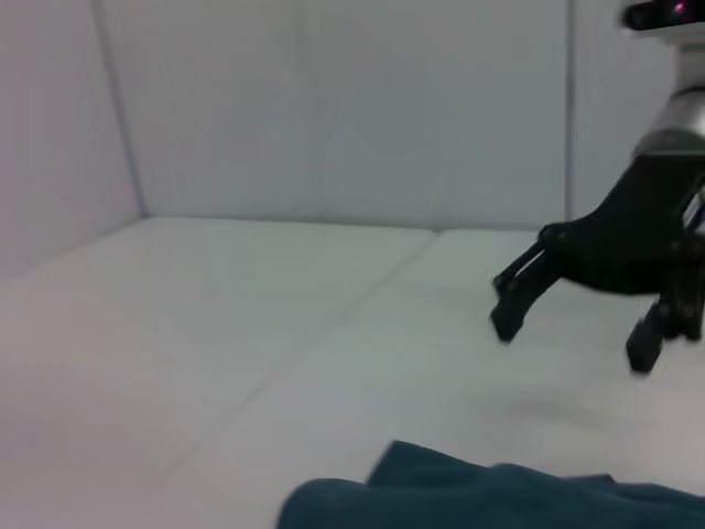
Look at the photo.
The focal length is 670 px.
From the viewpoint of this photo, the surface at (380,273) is 86 centimeters away.
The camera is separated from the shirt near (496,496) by 43 centimeters.
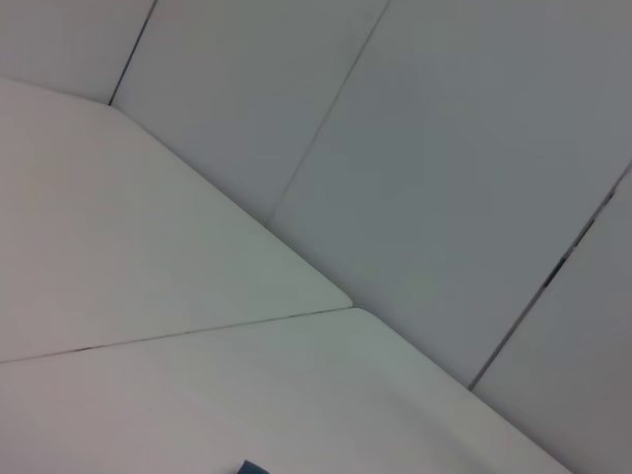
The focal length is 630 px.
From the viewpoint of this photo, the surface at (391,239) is 87 centimeters away.
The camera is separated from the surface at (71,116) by 95 centimeters.
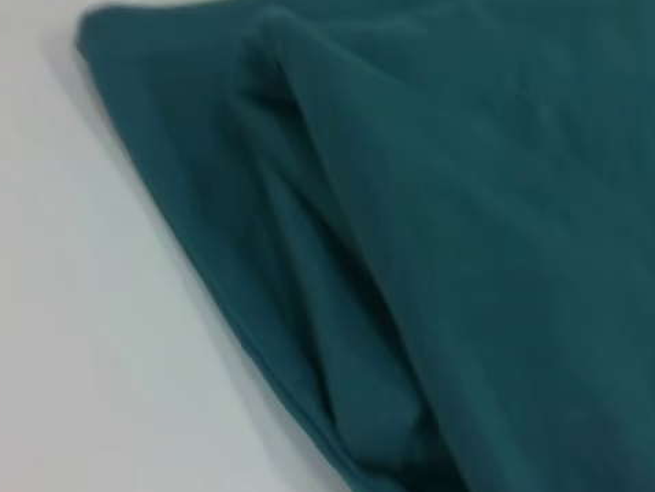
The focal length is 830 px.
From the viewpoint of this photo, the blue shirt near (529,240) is 26 centimeters away.
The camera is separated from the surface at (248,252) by 26 centimeters.
